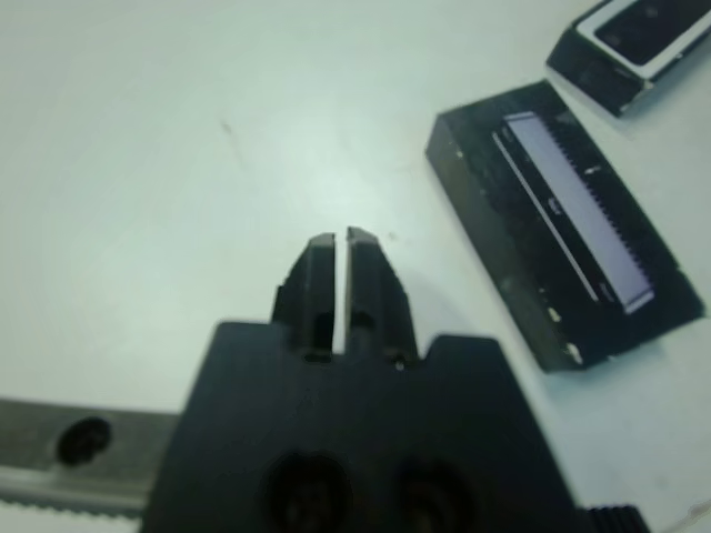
(1) ok so the surface at (519, 268) and the surface at (248, 127), which one is further away from the camera in this shot
Solution: the surface at (248, 127)
(2) camera to the surface at (382, 152) distance pls
(Unit: centimeters)
Solution: 16.3 centimeters
(3) What's the camera depth reading for the surface at (448, 22), in centimeters?
Solution: 18.6 centimeters
(4) Does the surface at (237, 280) fall at a range of less than 6 centimeters from the camera? (yes/no)
Solution: no
(5) Tell me the distance between the camera and the surface at (62, 232). (Unit: centimeters)
Solution: 15.6 centimeters
(6) Report the depth value at the surface at (41, 290). (Unit: centimeters)
Solution: 14.8 centimeters
